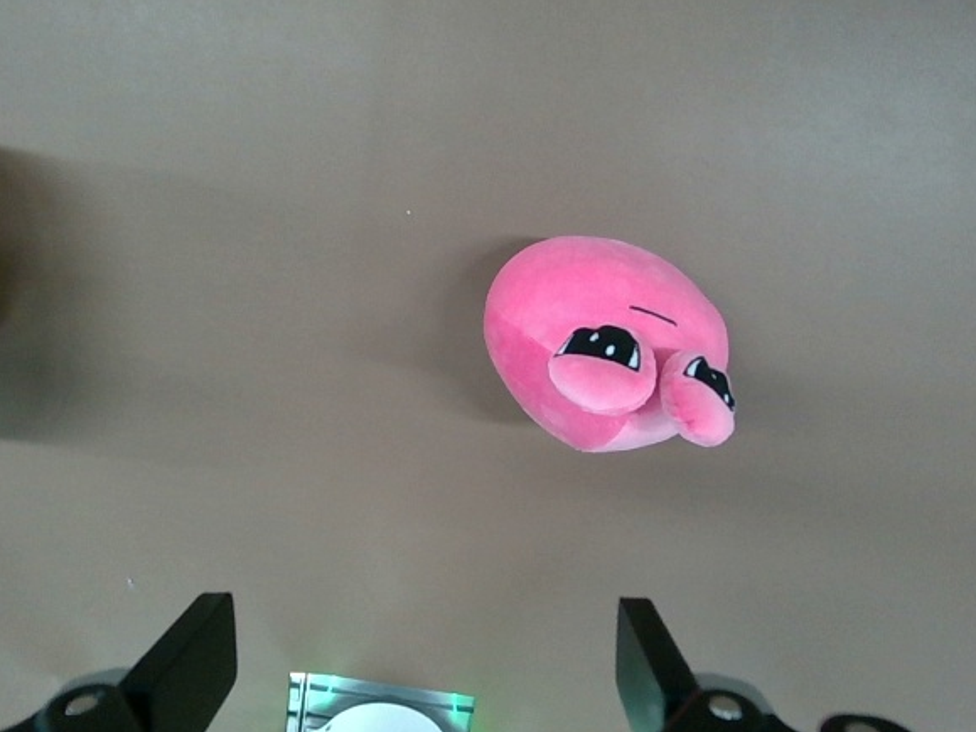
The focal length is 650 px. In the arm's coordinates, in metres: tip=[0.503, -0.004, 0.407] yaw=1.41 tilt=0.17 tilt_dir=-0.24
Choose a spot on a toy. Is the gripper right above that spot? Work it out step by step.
Toy: at (604, 339)
Where the gripper would land: (464, 311)
Gap right in the image ≈ 0.087 m
Gap up in the image ≈ 0.014 m (as if seen from straight overhead; perspective puts the point's pixel below the landing spot)
Image right, in the arm's axes = (cos(yaw), sin(yaw)) = (cos(1.41), sin(1.41)) = (0.160, 0.987)
Image up, in the arm's axes = (-sin(yaw), cos(yaw)) = (-0.987, 0.160)
Move = gap right × image right + gap up × image up = 0.087 × (0.160, 0.987) + 0.014 × (-0.987, 0.160) = (0.000, 0.088) m
New position = tip + move = (0.503, -0.004) + (0.000, 0.088) = (0.503, 0.084) m
Distance to move = √(0.000² + 0.088²) = 0.088 m
Lined up (within 0.02 m)? 0.088 ≥ 0.02, so no
